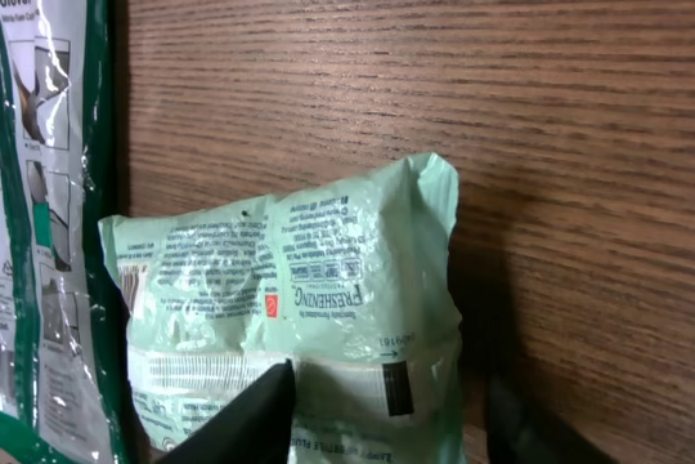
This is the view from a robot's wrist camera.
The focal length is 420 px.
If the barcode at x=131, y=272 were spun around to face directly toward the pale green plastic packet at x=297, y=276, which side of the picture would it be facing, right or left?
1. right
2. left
1.
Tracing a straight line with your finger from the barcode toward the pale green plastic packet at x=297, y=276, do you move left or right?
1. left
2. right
2.
